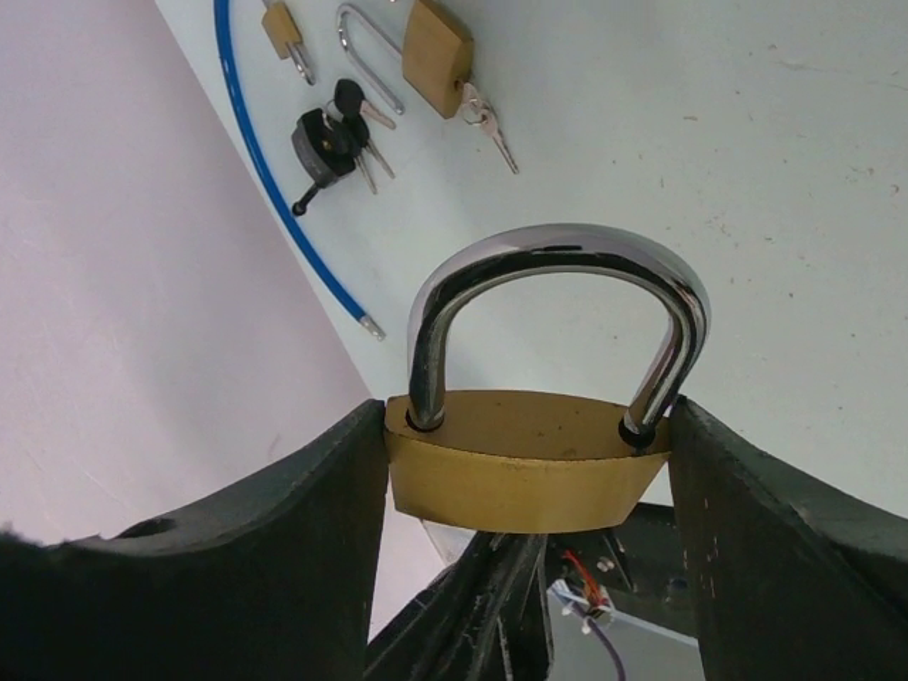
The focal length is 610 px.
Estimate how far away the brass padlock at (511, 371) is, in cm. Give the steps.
Physical size ≈ 5.6 cm
Endpoints: (410, 345), (664, 411)
Size in the image = sqrt((664 - 410)^2 + (411 - 345)^2) = 262 px
Distance = focal length * physical size / size in the image = 610 * 5.6 / 262 = 13.0 cm
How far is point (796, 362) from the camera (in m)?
0.31
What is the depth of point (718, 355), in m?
0.35
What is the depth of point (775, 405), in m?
0.34
